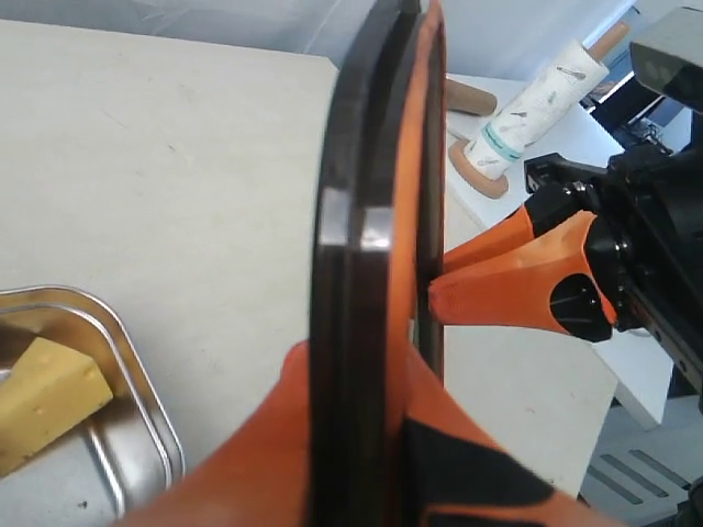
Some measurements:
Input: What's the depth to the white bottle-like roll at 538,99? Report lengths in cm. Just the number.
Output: 88.4
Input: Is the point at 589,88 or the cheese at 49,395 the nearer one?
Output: cheese at 49,395
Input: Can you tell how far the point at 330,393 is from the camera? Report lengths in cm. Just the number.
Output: 7.7
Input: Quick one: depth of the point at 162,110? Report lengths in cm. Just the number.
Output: 59.3
